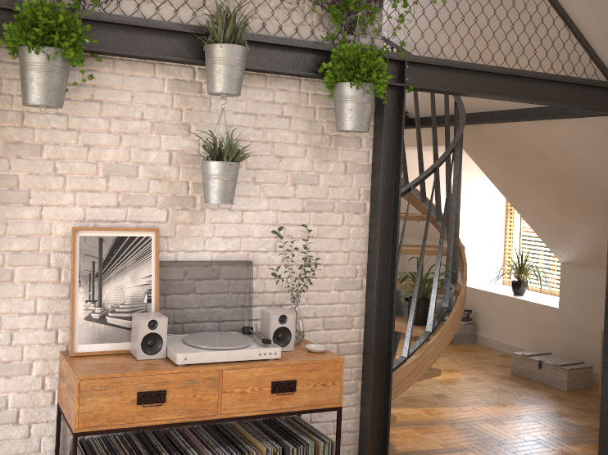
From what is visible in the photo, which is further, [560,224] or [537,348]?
[537,348]

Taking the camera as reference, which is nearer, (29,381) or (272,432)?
(29,381)

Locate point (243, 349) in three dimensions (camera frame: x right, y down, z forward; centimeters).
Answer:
(-28, 55, 334)

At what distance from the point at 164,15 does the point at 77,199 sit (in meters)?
0.98

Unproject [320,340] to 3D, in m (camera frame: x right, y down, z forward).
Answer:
(0.09, 0.61, 4.01)

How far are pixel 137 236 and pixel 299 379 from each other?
3.33 feet

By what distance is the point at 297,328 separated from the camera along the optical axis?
372 centimetres

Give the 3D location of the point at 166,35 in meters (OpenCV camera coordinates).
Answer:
(-0.66, -0.93, 3.42)

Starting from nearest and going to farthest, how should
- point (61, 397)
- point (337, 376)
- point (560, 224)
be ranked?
point (61, 397)
point (337, 376)
point (560, 224)

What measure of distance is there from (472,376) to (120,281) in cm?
466

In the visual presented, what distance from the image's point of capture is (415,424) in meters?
5.66

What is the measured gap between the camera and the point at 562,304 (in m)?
7.59

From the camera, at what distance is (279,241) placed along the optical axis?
3843mm

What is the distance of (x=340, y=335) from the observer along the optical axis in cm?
407

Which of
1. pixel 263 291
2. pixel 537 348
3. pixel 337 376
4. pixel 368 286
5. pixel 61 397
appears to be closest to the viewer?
pixel 61 397

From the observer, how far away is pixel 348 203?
13.2ft

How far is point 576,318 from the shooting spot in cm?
743

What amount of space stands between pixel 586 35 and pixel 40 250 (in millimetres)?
3568

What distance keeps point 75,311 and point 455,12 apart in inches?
139

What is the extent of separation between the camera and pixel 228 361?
10.8ft

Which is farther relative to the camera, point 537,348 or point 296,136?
point 537,348

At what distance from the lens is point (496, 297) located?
27.6 feet

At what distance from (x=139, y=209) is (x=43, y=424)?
1.08 metres
